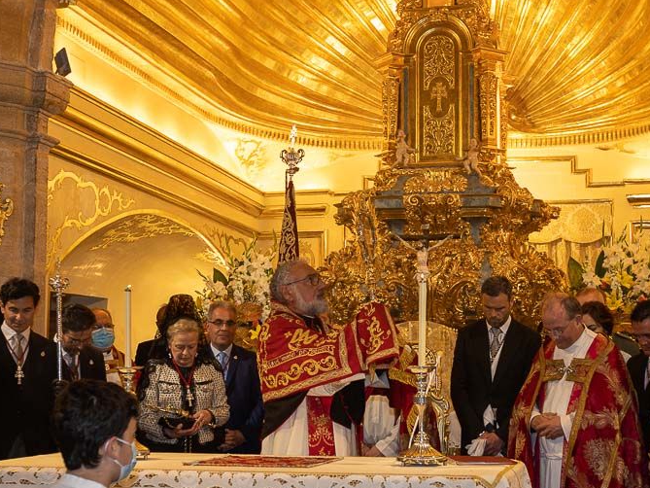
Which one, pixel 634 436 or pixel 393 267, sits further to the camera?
pixel 393 267

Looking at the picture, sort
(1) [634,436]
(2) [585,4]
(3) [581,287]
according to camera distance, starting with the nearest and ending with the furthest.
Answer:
(1) [634,436], (3) [581,287], (2) [585,4]

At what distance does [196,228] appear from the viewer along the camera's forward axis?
13.0 meters

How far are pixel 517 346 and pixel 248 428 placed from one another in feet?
4.82

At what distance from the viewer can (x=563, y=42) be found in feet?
44.6

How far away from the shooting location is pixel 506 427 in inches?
245

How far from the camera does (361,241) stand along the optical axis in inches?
409

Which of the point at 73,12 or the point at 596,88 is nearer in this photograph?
the point at 73,12

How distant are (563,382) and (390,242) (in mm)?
4689

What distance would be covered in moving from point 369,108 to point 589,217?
2.98m

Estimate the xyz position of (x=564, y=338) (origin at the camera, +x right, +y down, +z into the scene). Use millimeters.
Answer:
(1139, 449, 5658)

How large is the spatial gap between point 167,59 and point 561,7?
172 inches

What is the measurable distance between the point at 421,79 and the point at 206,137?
380 centimetres

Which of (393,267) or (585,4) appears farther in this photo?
(585,4)

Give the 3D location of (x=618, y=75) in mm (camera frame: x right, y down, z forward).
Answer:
(3314, -1904, 13542)

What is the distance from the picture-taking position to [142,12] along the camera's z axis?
1164 cm

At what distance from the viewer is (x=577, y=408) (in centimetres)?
556

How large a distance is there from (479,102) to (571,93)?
3.62 meters

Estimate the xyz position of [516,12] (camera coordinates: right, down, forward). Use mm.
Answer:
(2154, -2605, 13552)

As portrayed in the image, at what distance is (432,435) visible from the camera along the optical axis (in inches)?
199

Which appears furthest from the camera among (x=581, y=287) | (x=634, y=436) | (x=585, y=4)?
(x=585, y=4)

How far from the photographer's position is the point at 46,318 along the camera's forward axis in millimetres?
8727

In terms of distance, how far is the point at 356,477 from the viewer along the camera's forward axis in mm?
3922
